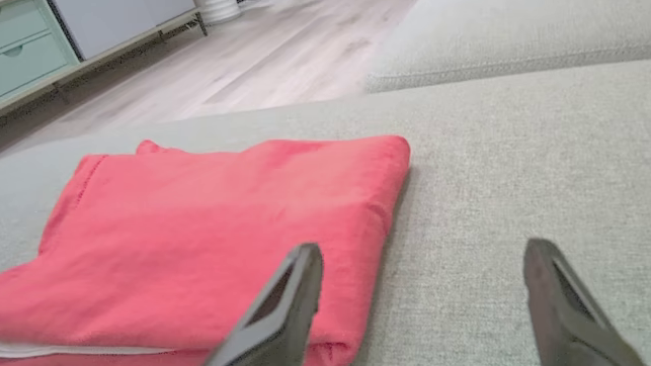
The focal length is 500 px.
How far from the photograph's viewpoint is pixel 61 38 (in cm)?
235.4

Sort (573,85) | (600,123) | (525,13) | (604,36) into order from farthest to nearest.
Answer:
(525,13) > (604,36) > (573,85) > (600,123)

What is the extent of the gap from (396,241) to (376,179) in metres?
0.03

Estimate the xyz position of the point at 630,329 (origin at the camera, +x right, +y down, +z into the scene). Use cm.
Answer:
(11.0, 5.3, 16.2)

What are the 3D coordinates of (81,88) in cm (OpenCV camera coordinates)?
(-119.6, -46.5, 275.5)

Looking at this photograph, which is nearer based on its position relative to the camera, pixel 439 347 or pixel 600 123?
pixel 439 347

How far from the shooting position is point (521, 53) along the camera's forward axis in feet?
1.84

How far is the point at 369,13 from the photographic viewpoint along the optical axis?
264.3 centimetres

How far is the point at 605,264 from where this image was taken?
18.9 cm

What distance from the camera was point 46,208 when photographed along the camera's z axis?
416 millimetres

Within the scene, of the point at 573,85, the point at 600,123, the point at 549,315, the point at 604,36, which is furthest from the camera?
the point at 604,36

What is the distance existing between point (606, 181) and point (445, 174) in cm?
8.7

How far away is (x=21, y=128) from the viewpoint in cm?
235.7

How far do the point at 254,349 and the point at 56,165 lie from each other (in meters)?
0.50

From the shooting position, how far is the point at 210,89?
2.14 meters

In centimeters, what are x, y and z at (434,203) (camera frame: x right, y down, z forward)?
(5.8, 1.1, 26.0)

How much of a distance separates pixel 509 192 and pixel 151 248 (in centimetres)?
17.5

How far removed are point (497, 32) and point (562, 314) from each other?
0.59 meters

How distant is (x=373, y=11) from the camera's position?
2.66 metres

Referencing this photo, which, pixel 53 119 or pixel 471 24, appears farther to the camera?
pixel 53 119

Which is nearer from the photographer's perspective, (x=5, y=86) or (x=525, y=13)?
(x=525, y=13)

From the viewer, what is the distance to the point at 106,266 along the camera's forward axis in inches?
9.79

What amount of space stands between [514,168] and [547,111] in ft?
0.26
